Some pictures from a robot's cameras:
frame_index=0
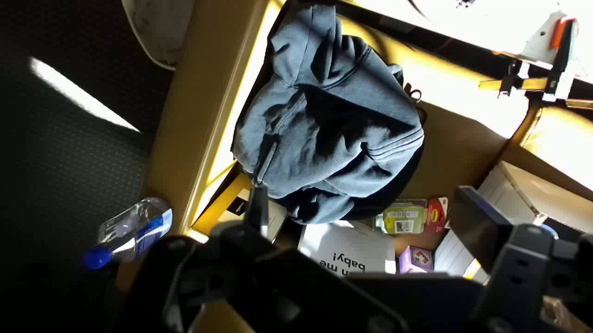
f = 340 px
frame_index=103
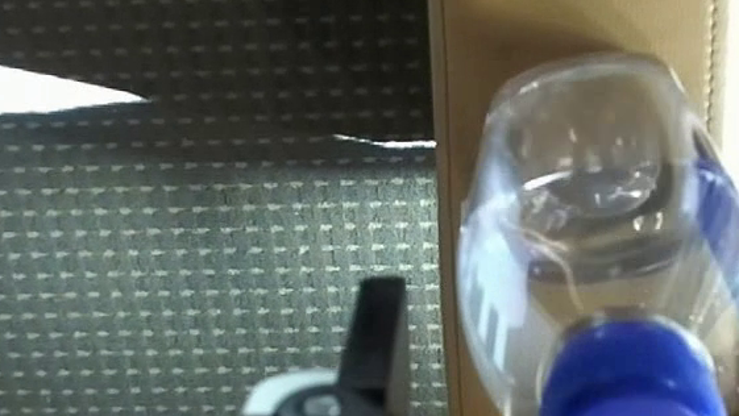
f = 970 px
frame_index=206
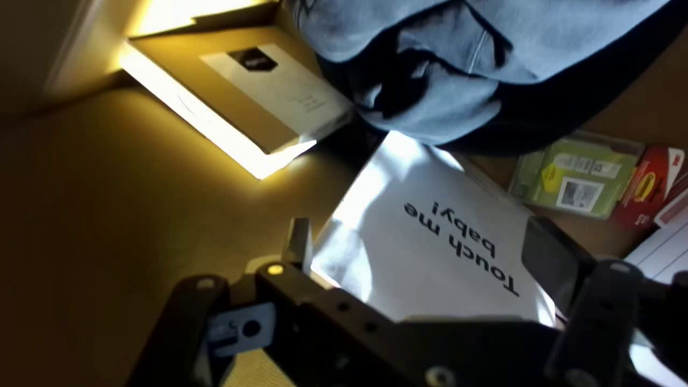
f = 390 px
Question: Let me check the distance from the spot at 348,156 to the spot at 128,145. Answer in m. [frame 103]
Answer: 0.235 m

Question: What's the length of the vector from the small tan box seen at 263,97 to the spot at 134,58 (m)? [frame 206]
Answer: 0.115 m

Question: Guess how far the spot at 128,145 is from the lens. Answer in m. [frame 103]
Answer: 1.070 m

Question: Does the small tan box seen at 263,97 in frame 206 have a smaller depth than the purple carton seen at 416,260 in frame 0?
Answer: yes

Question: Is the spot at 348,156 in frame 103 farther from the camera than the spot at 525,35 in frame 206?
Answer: yes

